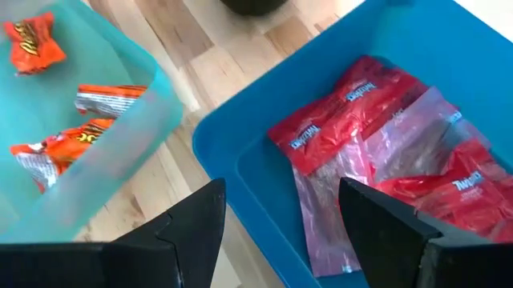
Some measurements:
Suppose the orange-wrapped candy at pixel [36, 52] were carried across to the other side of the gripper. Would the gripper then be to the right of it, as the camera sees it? no
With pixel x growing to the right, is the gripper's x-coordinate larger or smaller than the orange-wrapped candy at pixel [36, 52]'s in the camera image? larger
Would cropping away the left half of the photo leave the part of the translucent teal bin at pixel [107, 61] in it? no
